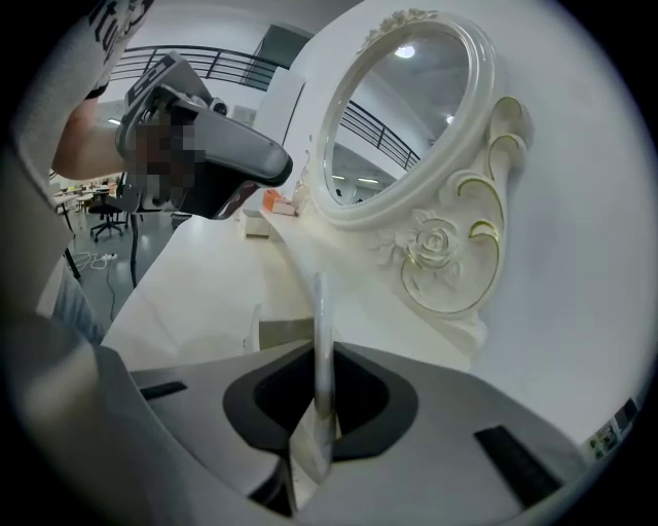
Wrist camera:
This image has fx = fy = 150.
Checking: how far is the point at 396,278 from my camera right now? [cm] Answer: Around 21.3 cm
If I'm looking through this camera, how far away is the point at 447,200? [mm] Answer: Around 154 mm
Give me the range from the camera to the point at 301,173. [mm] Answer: Around 518 mm
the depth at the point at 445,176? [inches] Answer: Around 5.9 in
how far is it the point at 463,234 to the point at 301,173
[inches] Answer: Around 21.3 in
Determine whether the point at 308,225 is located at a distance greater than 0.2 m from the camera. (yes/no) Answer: Yes
